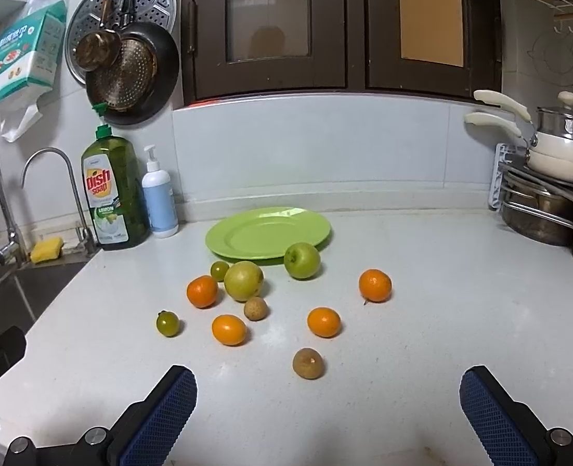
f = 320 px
Say the depth of point <155, 299>. Measure in cm.
42 centimetres
What is the distance between the camera and point <365, 465>? Measure in cm.
18 centimetres
How far are point <351, 254> and point <365, 465> from each other? Measure in cm.
34 centimetres
Tell me whether point <477, 134> is closer to the camera than point <351, 254>. Write 1 for yes and 0 for no.
0
how far is it point <121, 405> to point <477, 134>
Measure in cm.
79 centimetres
Give me the depth of point <307, 92>. Measure in cm.
64 centimetres
Which sits closer to the camera, point <245, 268> or point <121, 405>, in this frame?
point <121, 405>
